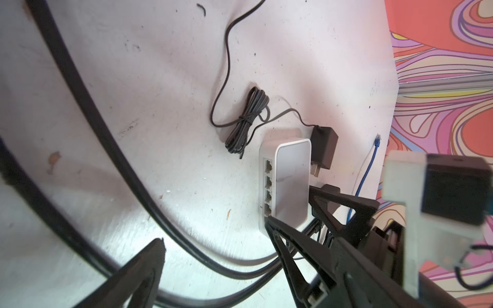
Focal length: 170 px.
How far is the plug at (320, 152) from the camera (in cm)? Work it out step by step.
True size ~ 6.6 cm
Edge pixels: (314, 175), (327, 127)
Apparent size = sqrt((327 - 314)**2 + (175 - 127)**2) = 50 px
Distance = focal length * true size / apparent size = 170 * 6.6 / 50 = 22.4 cm
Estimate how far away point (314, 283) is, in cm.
14.0
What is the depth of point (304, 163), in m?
0.206
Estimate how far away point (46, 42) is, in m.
0.077
